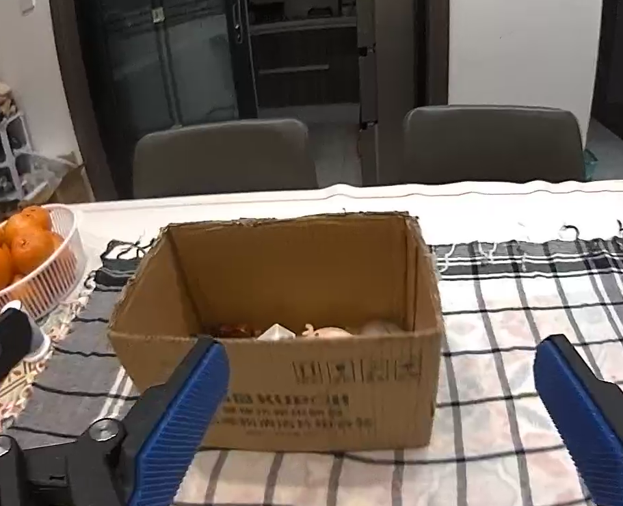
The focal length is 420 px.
(1) From the viewpoint of this shot, is the open cardboard box at pixel <319, 398> under 21 in away?
a) No b) Yes
Solution: b
(2) Can you tell me which is farther away, the checked cloth at pixel <545, 301> or the point at <180, 39>?
a) the checked cloth at pixel <545, 301> b) the point at <180, 39>
Solution: b
(3) Could you figure out which of the point at <285, 258> and the point at <226, 27> is farther away?
a) the point at <285, 258> b) the point at <226, 27>
Solution: b
(4) Which lies at the greater depth: the point at <600, 152> or the point at <533, 205>?
a) the point at <600, 152> b) the point at <533, 205>
Solution: a
